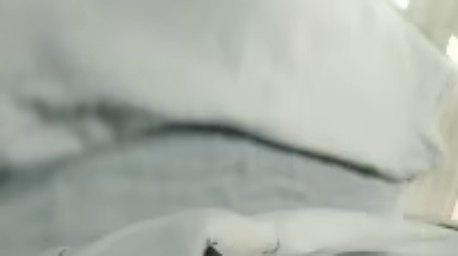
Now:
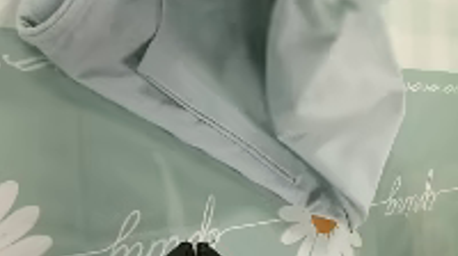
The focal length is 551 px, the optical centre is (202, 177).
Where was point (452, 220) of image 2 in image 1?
out of view
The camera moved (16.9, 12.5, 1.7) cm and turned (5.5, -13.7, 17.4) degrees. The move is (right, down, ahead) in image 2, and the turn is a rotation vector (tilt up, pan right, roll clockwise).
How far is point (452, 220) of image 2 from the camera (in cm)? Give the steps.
Same point in image 1: out of view, so can't triangulate
Depth by eye ≈ 62.9 cm
